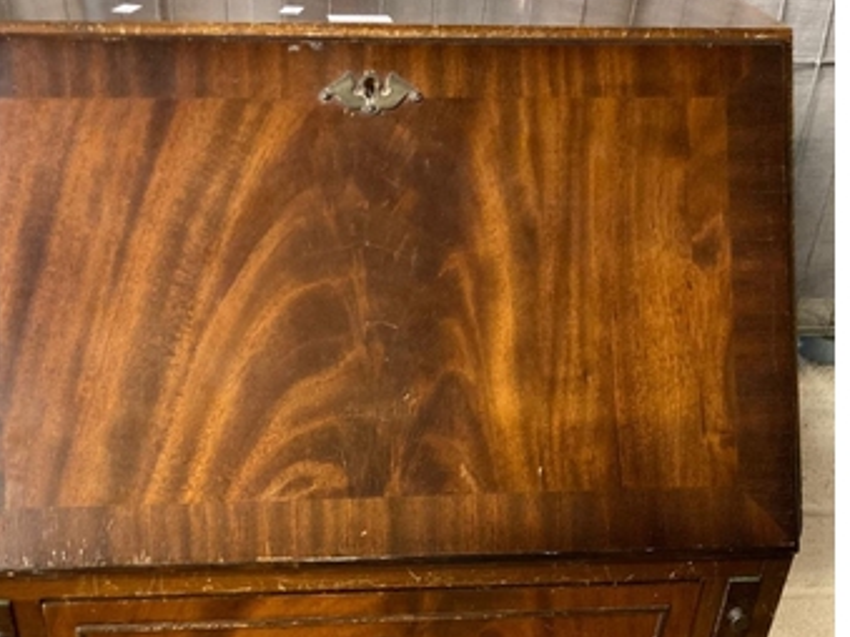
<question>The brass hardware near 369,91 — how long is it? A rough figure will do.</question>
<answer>8cm</answer>
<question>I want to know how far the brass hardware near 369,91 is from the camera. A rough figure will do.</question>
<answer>127cm</answer>
